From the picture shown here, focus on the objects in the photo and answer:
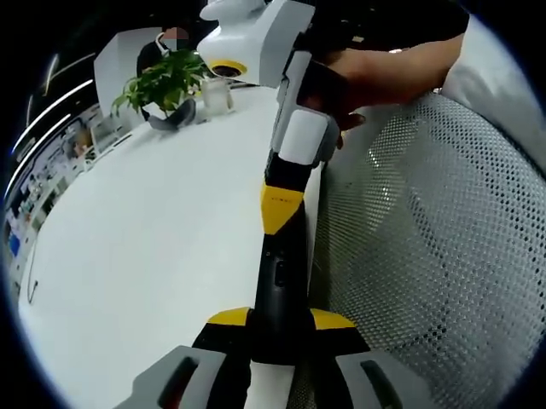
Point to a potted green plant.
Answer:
(162, 80)

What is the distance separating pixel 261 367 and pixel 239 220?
14.4 cm

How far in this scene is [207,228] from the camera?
0.602 feet

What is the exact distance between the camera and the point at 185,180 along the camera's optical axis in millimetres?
252

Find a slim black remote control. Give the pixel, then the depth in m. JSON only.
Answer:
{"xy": [277, 273], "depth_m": 0.119}

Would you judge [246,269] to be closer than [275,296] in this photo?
No

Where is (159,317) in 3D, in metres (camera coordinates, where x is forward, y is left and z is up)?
(0.115, 0.110, -0.088)

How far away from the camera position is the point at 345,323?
0.263 ft

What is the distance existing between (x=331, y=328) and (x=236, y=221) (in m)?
0.145

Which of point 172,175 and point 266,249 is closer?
point 266,249

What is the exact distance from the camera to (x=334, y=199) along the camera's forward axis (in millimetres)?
205

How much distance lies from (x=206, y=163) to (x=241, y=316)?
26.8 cm

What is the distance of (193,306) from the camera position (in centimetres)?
12.6

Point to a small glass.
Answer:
(214, 93)

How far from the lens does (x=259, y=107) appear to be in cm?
54.5

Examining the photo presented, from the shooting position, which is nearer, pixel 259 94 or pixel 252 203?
pixel 252 203

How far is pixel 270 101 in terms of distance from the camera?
0.620m

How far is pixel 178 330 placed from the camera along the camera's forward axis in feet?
0.359

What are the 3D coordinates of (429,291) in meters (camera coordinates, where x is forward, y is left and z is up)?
(0.077, -0.091, -0.045)

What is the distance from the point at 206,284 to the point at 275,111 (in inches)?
21.03
